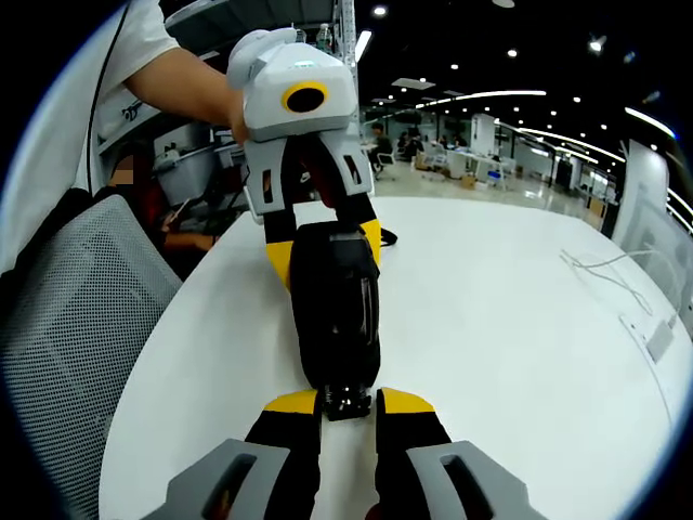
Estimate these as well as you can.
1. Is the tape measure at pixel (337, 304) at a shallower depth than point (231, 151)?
Yes.
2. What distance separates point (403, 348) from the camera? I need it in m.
About 0.153 m.
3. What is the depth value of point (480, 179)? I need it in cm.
About 344.9 cm.
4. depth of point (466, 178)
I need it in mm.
About 3412 mm.
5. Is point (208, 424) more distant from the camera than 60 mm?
Yes.
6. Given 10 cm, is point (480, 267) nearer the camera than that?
No.
